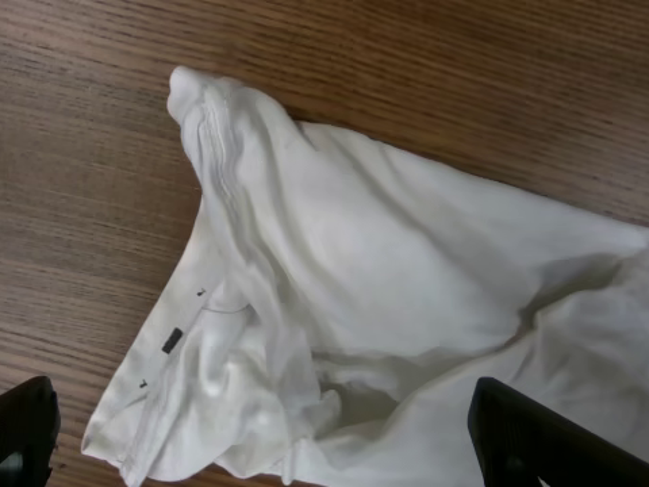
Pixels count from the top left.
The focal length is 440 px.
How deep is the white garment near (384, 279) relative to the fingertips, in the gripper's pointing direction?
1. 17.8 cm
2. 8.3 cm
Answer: 2
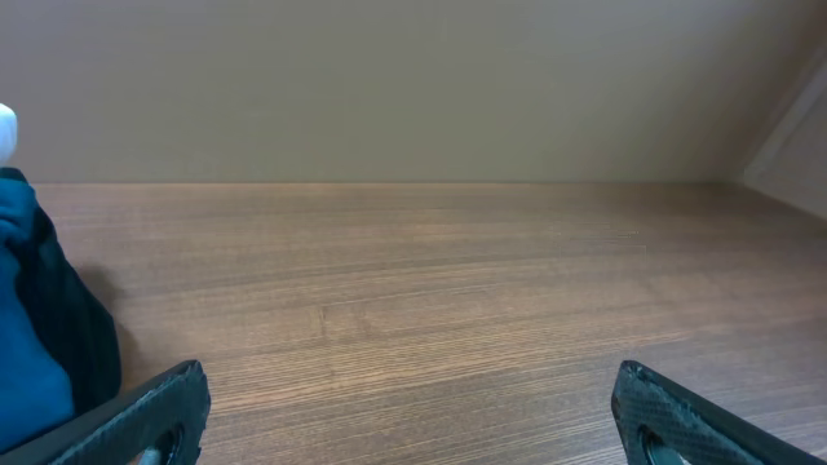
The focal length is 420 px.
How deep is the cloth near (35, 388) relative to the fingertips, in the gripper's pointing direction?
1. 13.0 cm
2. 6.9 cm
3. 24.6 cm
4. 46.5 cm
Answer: 2
